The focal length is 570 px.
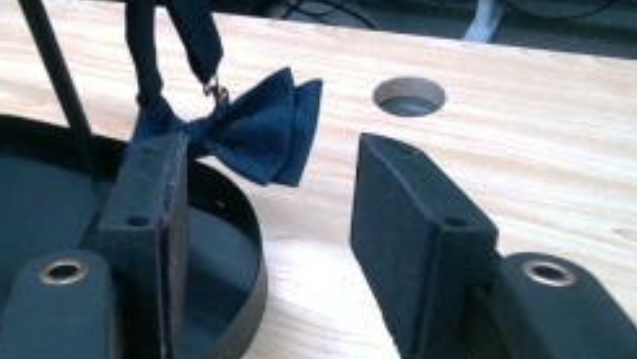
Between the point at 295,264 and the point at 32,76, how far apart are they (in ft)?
1.044

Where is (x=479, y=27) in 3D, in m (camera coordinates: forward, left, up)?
(1.591, -0.424, 0.410)

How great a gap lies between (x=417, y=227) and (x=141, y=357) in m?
0.042

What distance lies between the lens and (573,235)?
31.8 centimetres

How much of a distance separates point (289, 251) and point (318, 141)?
9.4cm

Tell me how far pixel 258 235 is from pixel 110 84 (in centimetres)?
23.9

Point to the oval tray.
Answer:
(235, 284)

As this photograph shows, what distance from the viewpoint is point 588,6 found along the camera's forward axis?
5.682 ft

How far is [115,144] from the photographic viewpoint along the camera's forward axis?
0.341 m

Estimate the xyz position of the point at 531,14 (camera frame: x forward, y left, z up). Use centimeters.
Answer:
(171.8, -59.9, 47.4)

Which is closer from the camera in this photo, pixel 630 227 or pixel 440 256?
pixel 440 256

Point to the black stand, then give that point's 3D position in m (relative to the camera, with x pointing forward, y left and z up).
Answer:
(53, 45), at (0.285, 0.143, 0.072)

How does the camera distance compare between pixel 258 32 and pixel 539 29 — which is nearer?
pixel 258 32

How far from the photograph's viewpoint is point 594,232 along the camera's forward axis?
32.0 centimetres

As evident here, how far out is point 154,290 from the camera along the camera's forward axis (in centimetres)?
7.3

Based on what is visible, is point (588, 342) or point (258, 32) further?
point (258, 32)

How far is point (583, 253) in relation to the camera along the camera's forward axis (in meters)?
0.309

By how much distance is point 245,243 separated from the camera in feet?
1.035

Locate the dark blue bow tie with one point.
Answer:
(256, 126)

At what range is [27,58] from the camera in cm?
49.0
